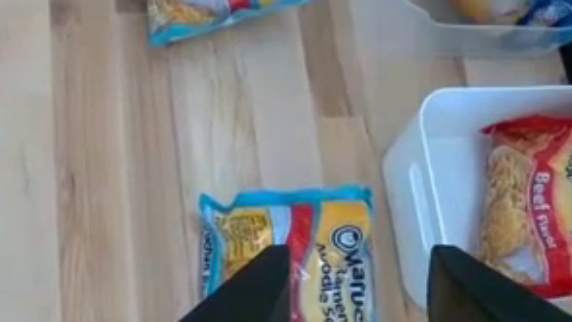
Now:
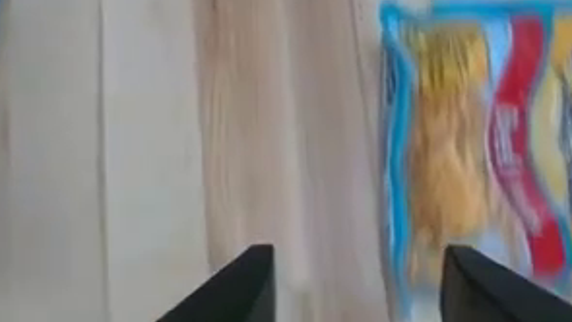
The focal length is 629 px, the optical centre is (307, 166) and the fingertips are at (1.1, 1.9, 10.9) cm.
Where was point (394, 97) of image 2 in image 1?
[210, 263]
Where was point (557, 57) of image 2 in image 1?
[321, 235]
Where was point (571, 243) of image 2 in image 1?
out of view
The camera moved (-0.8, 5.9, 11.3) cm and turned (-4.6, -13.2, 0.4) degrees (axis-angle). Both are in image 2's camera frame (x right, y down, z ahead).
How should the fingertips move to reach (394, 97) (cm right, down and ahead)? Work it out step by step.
Match in image 1: (210, 263)
Lens distortion: small
Without the rotation = (210, 263) rotated by (4.6, 13.2, -0.4) degrees = (357, 211)
Shift in y = 211 - 97 = 114 px
Pixels from centre = 211 - 166 = 45 px
Depth = (focal length · move down - pixels from centre · move ahead) / shift = (629 · 5.9 - 45 · 11.3) / 114 = (3711.1 - 508.5) / 114 = 3202.6 / 114 = 28.1 cm
Right of the camera = (x - centre x) · depth / focal length = (394 - 307) · 28.1 / 629 = 3.9 cm
Down from the camera = (y - centre y) · depth / focal length = (97 - 166) · 28.1 / 629 = -3.1 cm
From the fingertips = (right, down, depth) - fingertips = (3.9, -3.1, 28.1) - (1.1, 1.9, 10.9) = (2.8, -5.0, 17.2) cm
Between the fingers? no
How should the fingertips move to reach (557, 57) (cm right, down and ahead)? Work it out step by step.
Match in image 1: (321, 235)
Lens distortion: small
Without the rotation = (321, 235) rotated by (4.6, 13.2, -0.4) degrees = (469, 185)
Shift in y = 185 - 57 = 128 px
Pixels from centre = 185 - 166 = 19 px
Depth = (focal length · move down - pixels from centre · move ahead) / shift = (629 · 5.9 - 19 · 11.3) / 128 = (3711.1 - 214.7) / 128 = 3496.4 / 128 = 27.3 cm
Right of the camera = (x - centre x) · depth / focal length = (557 - 307) · 27.3 / 629 = 10.9 cm
Down from the camera = (y - centre y) · depth / focal length = (57 - 166) · 27.3 / 629 = -4.7 cm
From the fingertips = (right, down, depth) - fingertips = (10.9, -4.7, 27.3) - (1.1, 1.9, 10.9) = (9.8, -6.6, 16.4) cm
Between the fingers? no
